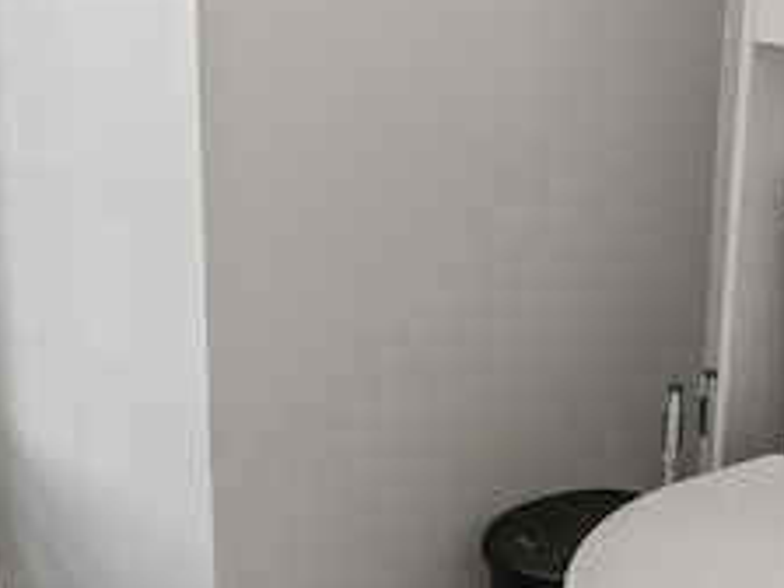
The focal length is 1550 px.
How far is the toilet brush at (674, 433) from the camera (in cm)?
218.8
